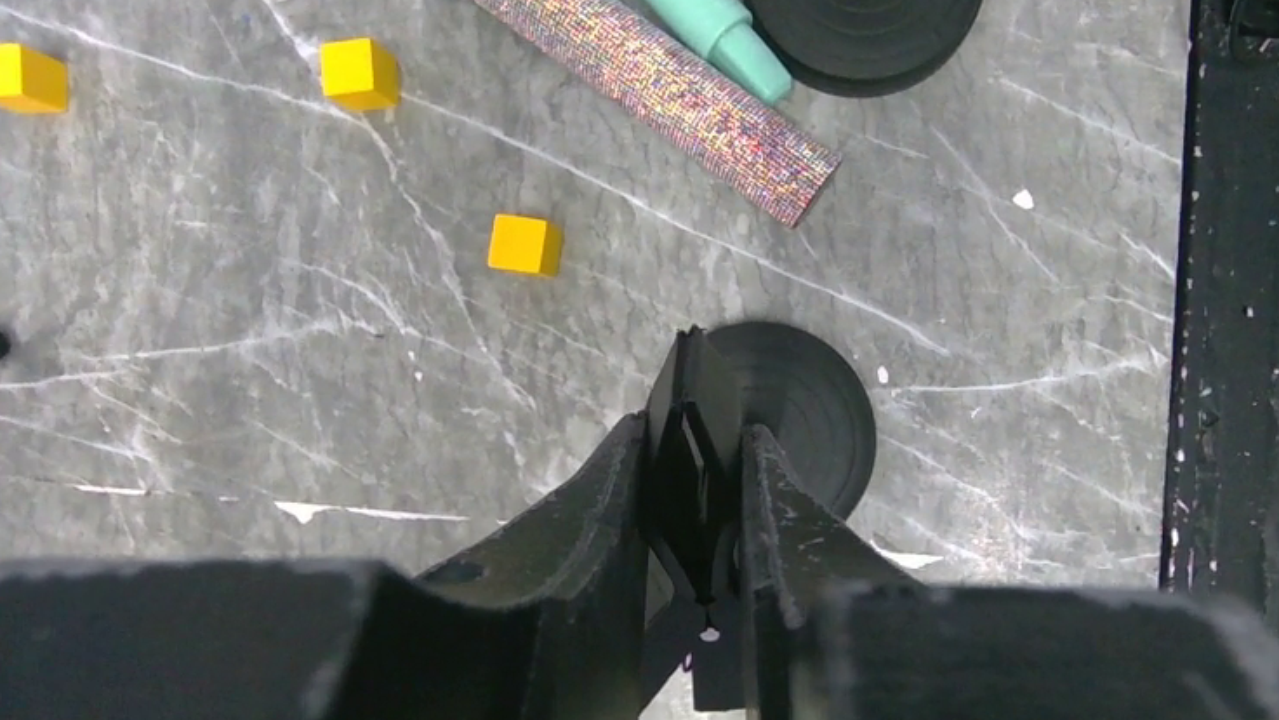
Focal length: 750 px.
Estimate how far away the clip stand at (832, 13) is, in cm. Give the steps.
Actual size: about 10.4 cm
Opposite edges: (753, 13), (977, 13)
Size in the image = 977 - 753 = 224 px
Distance = focal length * actual size / size in the image = 750 * 10.4 / 224 = 34.8 cm
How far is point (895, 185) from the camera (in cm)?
35.8
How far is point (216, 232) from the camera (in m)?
0.38
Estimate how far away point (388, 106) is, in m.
0.37
